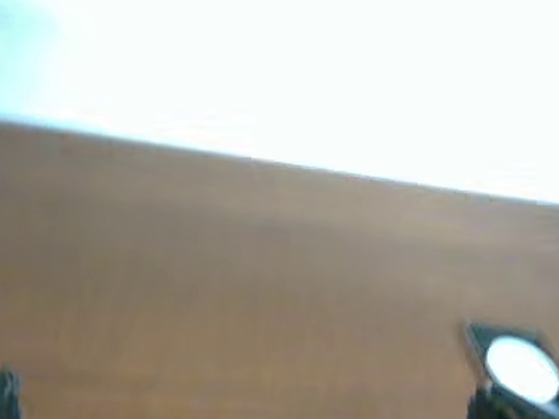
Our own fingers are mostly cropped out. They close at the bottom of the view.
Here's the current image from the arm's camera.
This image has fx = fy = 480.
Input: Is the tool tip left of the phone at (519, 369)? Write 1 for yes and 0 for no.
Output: 1
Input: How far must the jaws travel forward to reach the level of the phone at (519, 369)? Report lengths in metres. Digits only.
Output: 0.242
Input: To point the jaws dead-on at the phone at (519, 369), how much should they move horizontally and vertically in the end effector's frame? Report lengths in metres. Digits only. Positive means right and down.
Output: (0.225, 0.206)
